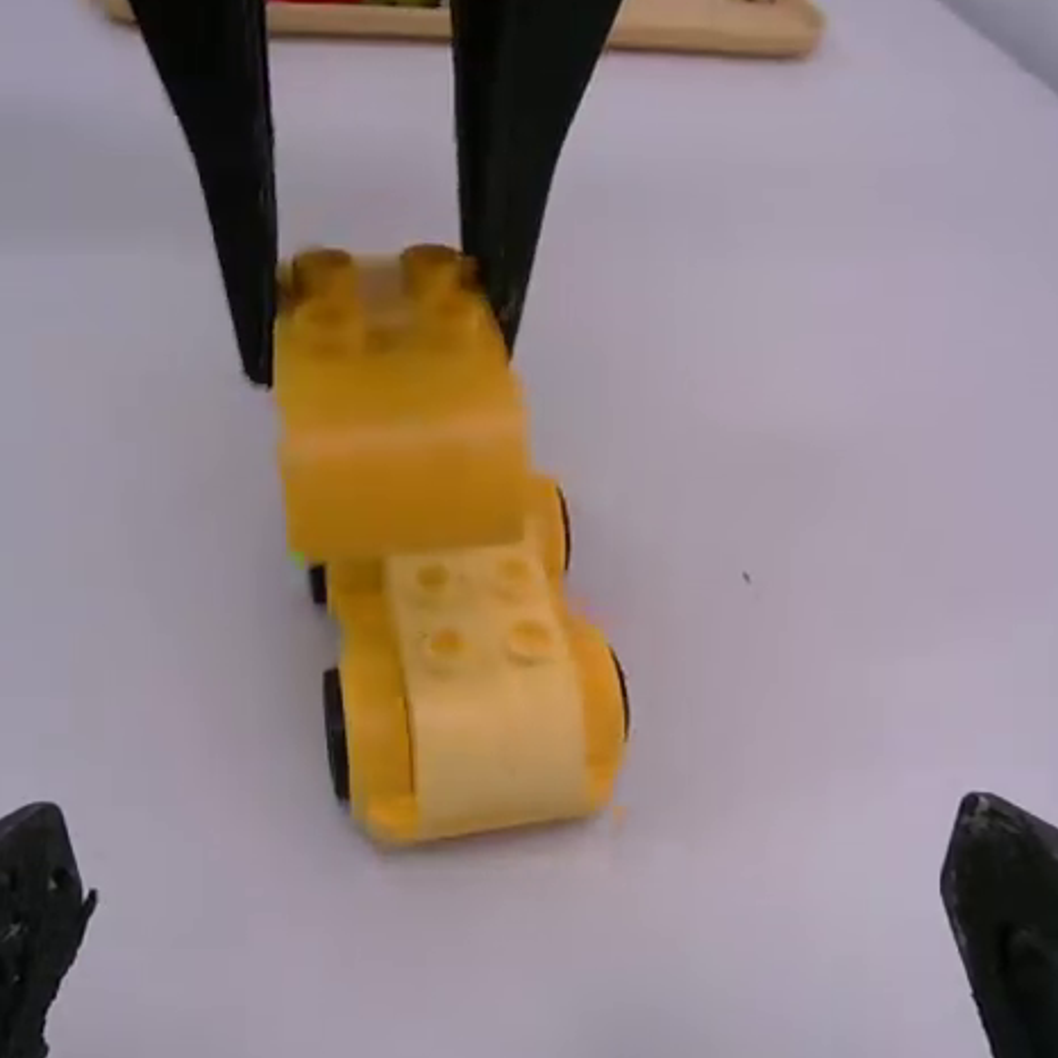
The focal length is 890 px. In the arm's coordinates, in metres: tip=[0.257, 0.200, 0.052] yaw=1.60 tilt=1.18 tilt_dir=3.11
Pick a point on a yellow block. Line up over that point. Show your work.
Yellow block: pixel (402, 457)
Spot straight below the gripper: (441, 1038)
Error right in the image ≈ -0.016 m
Error up in the image ≈ 0.045 m
Image right, in the arm's axes = (cos(yaw), sin(yaw)) = (cos(1.60), sin(1.60)) = (-0.029, 1.000)
Image up, in the arm's axes = (-sin(yaw), cos(yaw)) = (-1.000, -0.029)
Move = error right × image right + error up × image up = -0.016 × (-0.029, 1.000) + 0.045 × (-1.000, -0.029) = (-0.045, -0.017) m
Goal = tip + move = (0.257, 0.200) + (-0.045, -0.017) = (0.212, 0.183) m
Distance to move = √((-0.045)² + (-0.017)²) = 0.048 m
Lined up already (within 0.02 m)? 0.048 ≥ 0.02, so no
